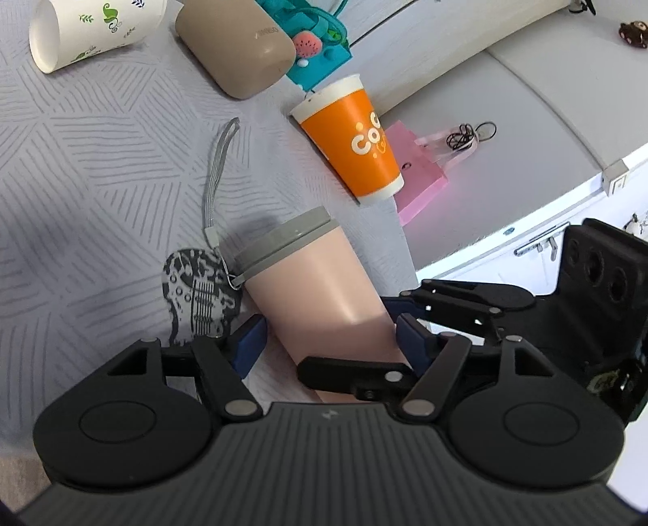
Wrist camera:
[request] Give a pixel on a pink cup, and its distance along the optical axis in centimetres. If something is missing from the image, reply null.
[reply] (319, 291), 14.2 cm
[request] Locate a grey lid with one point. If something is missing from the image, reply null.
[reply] (283, 242)
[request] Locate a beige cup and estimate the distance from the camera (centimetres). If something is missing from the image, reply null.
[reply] (239, 53), 19.6 cm
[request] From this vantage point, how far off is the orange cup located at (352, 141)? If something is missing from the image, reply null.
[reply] Around 29.8 cm.
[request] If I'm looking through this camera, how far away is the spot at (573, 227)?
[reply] Around 14.6 cm.
